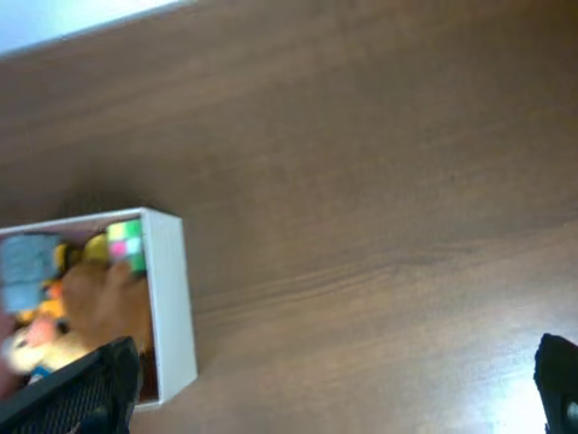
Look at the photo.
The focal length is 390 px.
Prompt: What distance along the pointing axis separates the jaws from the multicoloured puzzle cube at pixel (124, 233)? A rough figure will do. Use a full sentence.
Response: The multicoloured puzzle cube at pixel (124, 233) lies ahead of the gripper tips, along the gripper axis, by 0.30 metres.

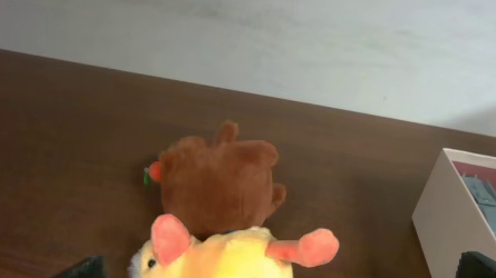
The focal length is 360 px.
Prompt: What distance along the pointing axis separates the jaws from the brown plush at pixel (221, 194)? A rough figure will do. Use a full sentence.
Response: The brown plush at pixel (221, 194) lies ahead of the gripper tips, along the gripper axis, by 0.17 metres.

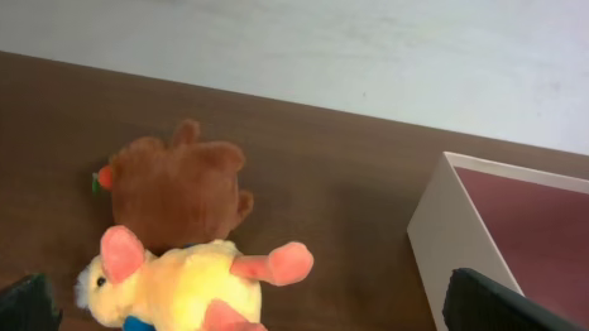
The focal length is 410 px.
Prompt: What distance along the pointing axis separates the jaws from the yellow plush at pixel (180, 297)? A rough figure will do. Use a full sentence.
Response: The yellow plush at pixel (180, 297) lies ahead of the gripper tips, along the gripper axis, by 0.09 metres.

